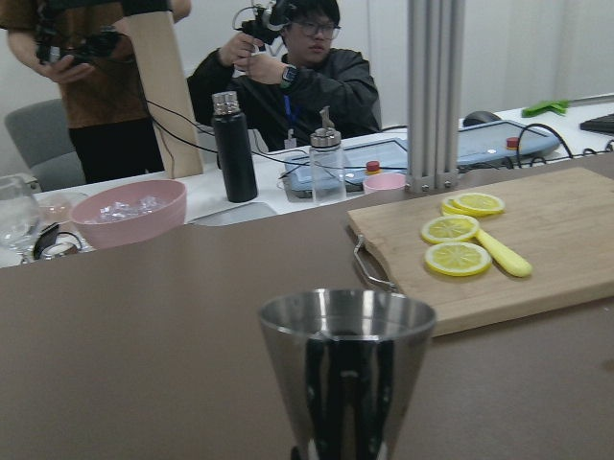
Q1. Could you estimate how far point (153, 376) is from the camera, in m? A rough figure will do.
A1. about 0.37 m

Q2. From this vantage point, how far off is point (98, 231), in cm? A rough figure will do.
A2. about 70 cm

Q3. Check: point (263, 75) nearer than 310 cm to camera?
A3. yep

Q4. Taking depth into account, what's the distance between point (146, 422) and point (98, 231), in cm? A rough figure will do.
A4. about 46 cm

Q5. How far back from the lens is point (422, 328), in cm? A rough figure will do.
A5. about 13 cm

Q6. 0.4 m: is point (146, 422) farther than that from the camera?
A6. nope

